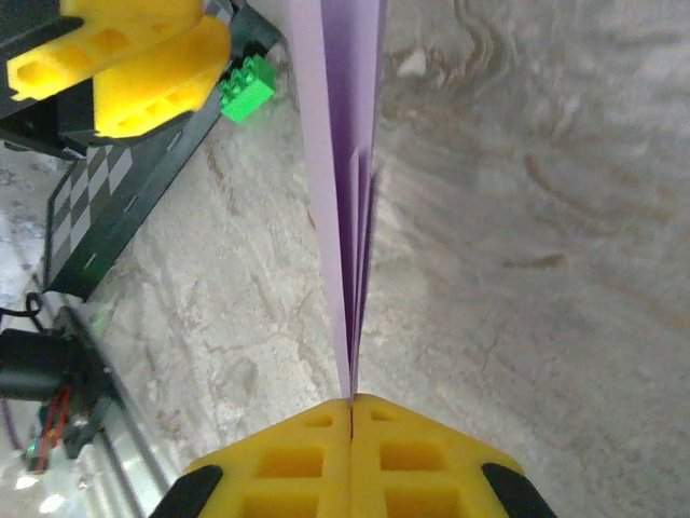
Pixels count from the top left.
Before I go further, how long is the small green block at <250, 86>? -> 56 mm
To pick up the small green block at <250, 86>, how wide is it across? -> 35 mm
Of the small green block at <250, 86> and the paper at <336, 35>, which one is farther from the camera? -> the small green block
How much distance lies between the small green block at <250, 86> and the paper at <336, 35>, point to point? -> 276 mm
